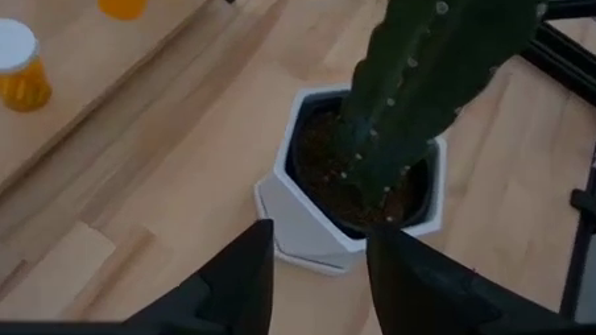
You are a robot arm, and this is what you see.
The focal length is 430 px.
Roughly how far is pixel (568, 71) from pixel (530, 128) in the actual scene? ~13 cm
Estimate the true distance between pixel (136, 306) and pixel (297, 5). ~40 cm
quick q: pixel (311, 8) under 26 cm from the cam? No
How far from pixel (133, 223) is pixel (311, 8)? ~35 cm
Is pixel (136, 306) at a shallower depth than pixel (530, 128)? Yes
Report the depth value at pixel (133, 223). ~39 cm
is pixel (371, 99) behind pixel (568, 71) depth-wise No
